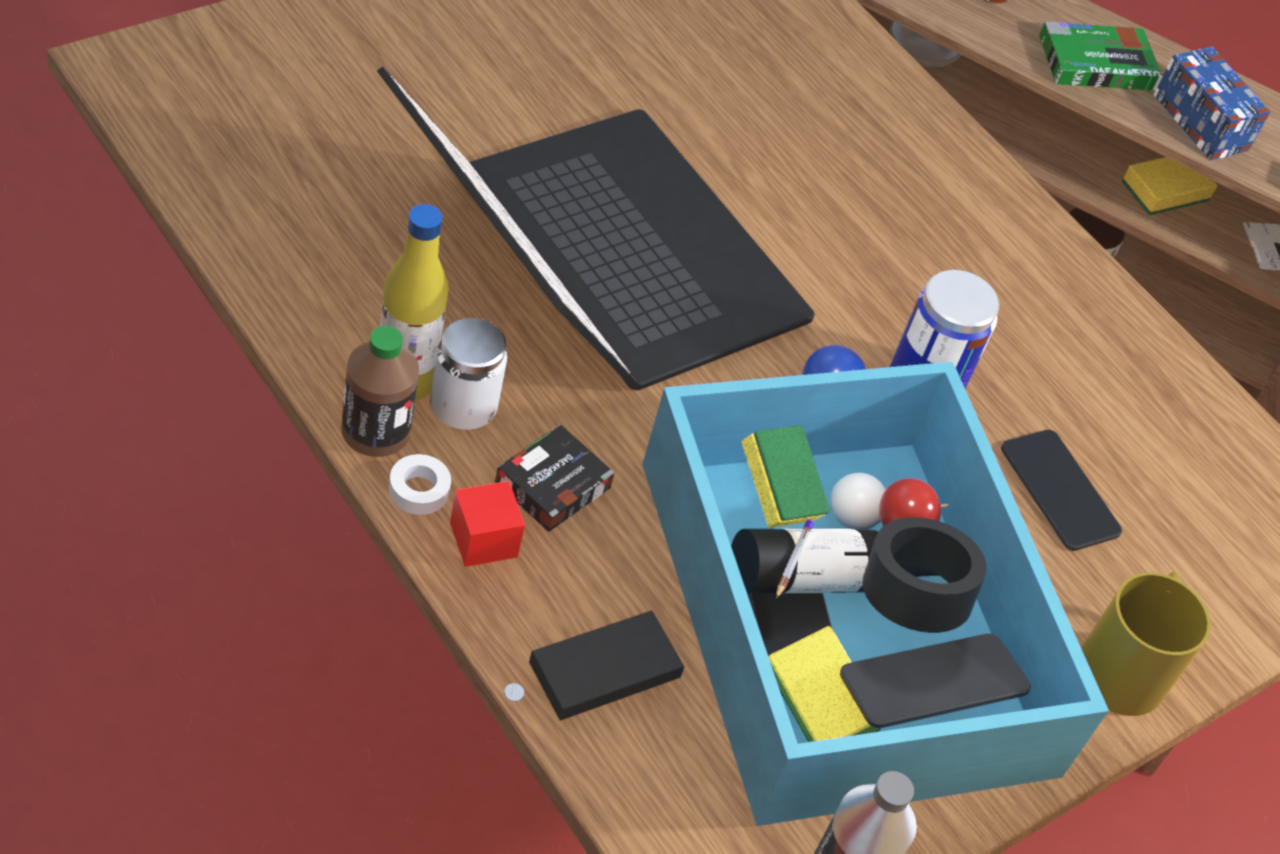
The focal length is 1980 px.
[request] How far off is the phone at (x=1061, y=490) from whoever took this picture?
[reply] 203 centimeters.
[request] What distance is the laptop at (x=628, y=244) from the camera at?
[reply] 213 centimeters.
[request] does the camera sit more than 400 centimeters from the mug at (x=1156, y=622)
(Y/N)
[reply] N.
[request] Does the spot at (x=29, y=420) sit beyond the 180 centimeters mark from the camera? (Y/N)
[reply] Y.
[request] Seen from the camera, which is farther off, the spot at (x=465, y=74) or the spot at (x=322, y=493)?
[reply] The spot at (x=322, y=493).
